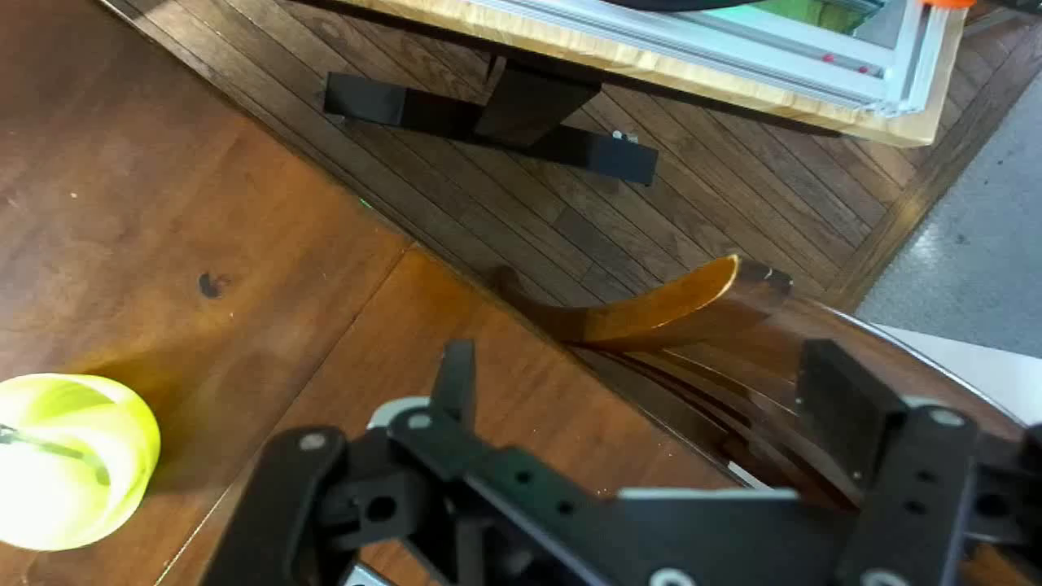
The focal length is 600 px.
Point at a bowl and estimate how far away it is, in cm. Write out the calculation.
Pixel: (146, 455)
Endpoints: (80, 374), (80, 547)
Span in pixels = 547 − 374 = 173 px
Actual span ≈ 11.0 cm
Distance = focal length × actual span ÷ span in pixels = 600 × 11.0 ÷ 173 = 38.2 cm
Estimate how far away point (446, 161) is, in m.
1.244
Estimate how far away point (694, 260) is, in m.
1.358
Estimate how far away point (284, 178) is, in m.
0.440
